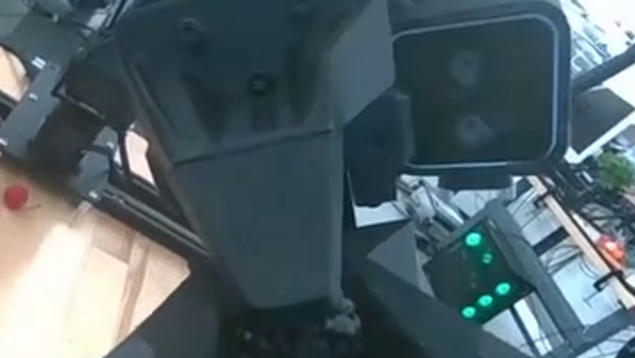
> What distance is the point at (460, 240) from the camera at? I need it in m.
Approx. 3.634 m.
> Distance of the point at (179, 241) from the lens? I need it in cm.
Approx. 66.3 cm.
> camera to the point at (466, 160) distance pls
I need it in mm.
Approx. 192 mm.
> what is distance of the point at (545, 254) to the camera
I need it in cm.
Approx. 368.4 cm.
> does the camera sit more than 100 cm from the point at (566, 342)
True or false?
True.
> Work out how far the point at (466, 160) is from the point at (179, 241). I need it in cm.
Approx. 52.1 cm.
